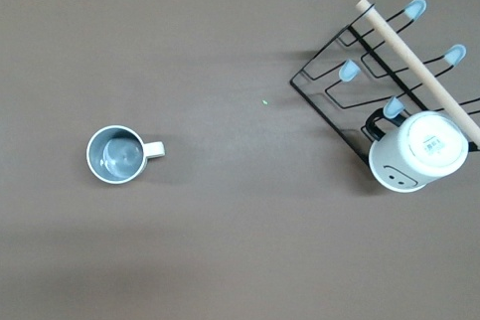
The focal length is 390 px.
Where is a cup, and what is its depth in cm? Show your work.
Pixel: (426, 149)
Opposite edges: (405, 119), (429, 181)
Apparent span = sqrt((429 - 405)^2 + (181 - 119)^2) = 66 px
True span ≈ 8.5 cm
Depth = focal length * true span / apparent span = 390 * 8.5 / 66 = 50.2 cm
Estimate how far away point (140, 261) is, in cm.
64.9
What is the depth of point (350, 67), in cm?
47.1
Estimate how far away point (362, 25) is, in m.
0.612
